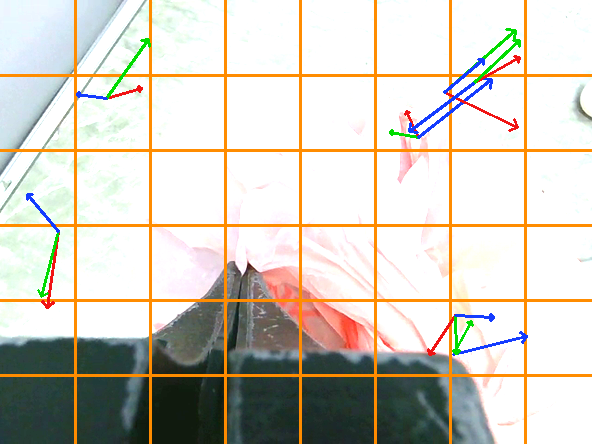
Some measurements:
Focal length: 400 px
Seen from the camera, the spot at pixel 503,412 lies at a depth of 0.15 m.
